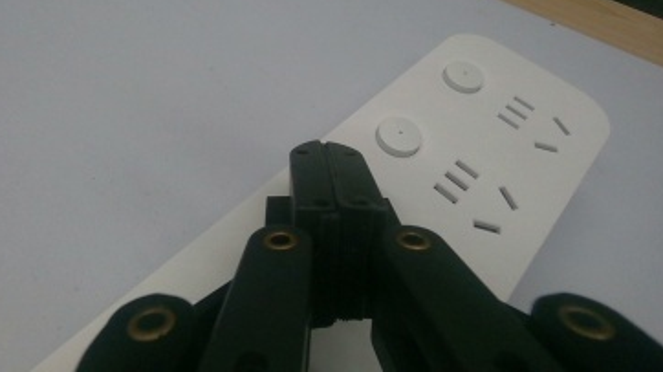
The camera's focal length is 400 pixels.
**To find the power strip in a copy of this photo rotated 180 degrees, should you look on the right or left?**
Left

**Tapping the power strip on its right edge sends it which way, away from the centre or toward the centre of the image?**
Toward the centre

